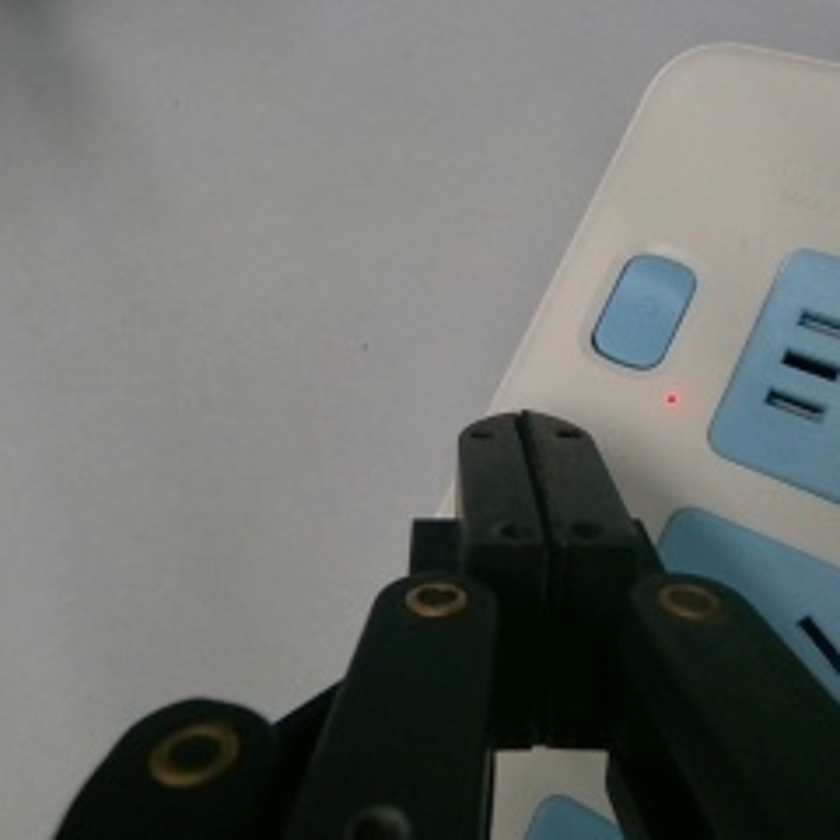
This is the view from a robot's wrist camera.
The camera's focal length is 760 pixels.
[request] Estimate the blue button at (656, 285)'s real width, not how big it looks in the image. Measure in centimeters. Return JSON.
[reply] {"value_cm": 1.1}
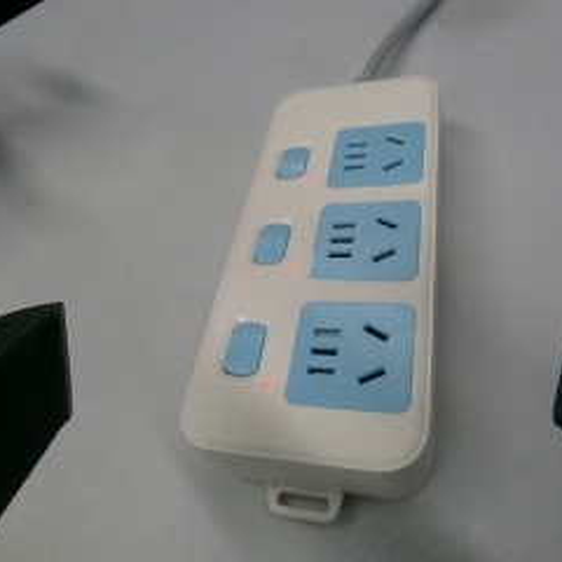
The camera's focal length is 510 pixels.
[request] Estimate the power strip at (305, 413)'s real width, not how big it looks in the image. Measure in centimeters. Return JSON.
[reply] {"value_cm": 6.9}
